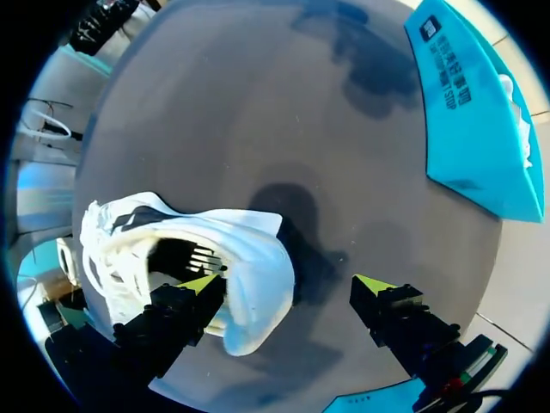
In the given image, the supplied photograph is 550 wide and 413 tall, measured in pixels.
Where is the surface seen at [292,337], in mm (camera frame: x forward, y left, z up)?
(187, -7, -158)

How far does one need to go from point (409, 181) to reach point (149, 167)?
0.319m

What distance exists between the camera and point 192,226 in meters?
0.103

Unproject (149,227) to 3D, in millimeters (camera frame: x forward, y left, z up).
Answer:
(91, 88, -10)

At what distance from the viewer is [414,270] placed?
183 millimetres

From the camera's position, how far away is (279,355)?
0.621 feet

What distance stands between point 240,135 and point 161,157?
4.14 inches

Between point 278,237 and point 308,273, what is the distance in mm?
50

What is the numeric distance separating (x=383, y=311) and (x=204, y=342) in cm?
24.9

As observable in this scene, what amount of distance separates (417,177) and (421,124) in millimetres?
79

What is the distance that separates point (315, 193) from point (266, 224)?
0.057 metres

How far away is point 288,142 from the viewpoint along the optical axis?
17.5 cm

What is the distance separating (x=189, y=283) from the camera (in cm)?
8.3

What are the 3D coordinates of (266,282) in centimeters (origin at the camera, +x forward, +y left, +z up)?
(8.9, 1.1, -3.7)

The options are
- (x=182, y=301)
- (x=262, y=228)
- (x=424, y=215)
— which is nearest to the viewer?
(x=182, y=301)

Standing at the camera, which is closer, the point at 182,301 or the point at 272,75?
the point at 182,301

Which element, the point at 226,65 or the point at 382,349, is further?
the point at 382,349

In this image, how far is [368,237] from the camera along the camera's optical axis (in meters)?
0.180

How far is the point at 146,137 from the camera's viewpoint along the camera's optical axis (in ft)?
0.566

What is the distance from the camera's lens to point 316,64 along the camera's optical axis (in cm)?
16.8

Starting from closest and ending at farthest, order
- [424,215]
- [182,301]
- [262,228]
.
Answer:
[182,301] < [262,228] < [424,215]

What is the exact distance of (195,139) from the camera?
174 mm

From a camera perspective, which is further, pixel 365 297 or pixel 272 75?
pixel 272 75
